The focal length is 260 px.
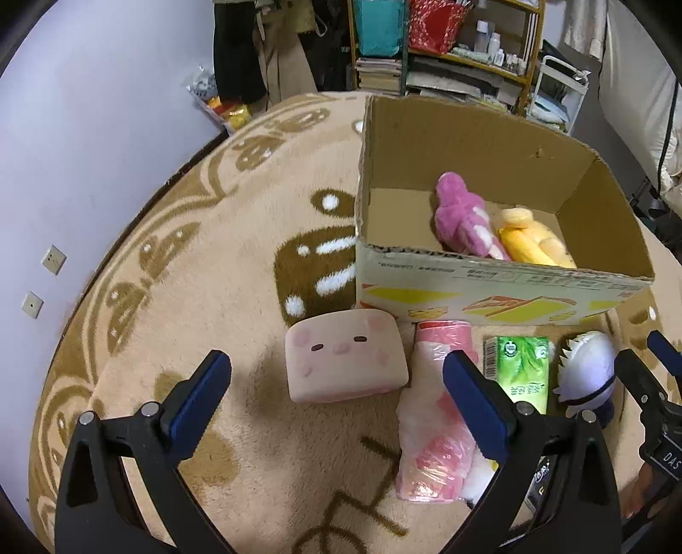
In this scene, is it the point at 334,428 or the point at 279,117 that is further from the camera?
the point at 279,117

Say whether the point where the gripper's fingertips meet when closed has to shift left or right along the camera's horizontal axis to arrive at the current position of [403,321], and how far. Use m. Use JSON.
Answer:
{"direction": "right", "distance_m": 0.050}

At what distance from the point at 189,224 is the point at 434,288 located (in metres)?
0.284

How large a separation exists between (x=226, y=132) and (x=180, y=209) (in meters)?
1.011

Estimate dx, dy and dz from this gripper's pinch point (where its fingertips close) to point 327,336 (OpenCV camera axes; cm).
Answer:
(-0.6, 0.0, 2.2)

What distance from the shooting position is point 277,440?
0.163 m

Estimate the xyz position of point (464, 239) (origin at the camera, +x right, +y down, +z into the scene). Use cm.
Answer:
(8.9, -2.7, 16.9)

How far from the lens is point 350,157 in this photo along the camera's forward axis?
28.3 cm

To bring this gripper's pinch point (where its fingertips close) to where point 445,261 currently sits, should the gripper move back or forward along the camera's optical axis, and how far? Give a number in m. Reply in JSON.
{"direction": "back", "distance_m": 0.027}

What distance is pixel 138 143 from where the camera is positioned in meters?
0.683

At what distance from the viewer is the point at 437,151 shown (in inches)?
7.82

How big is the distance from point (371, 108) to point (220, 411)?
0.258m

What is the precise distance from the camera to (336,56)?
2.574 ft

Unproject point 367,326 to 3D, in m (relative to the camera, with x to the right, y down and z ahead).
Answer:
(0.018, 0.029, 0.153)

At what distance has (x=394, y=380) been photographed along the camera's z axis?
0.477ft

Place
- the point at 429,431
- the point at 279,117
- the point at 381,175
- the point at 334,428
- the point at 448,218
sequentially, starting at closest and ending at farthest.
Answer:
the point at 429,431, the point at 334,428, the point at 448,218, the point at 381,175, the point at 279,117

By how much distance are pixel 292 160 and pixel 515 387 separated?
32.0 centimetres

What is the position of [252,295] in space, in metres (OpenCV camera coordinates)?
(-0.072, 0.015, 0.216)

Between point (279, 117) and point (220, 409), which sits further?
point (279, 117)

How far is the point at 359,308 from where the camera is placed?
0.580ft

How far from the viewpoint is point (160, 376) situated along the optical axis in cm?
18.4

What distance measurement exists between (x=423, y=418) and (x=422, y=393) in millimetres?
18

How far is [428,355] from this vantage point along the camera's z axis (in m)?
0.170

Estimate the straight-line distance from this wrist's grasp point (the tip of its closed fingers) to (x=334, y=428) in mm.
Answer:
81

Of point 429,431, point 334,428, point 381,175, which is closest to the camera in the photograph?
point 429,431

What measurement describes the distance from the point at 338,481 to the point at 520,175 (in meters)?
0.308
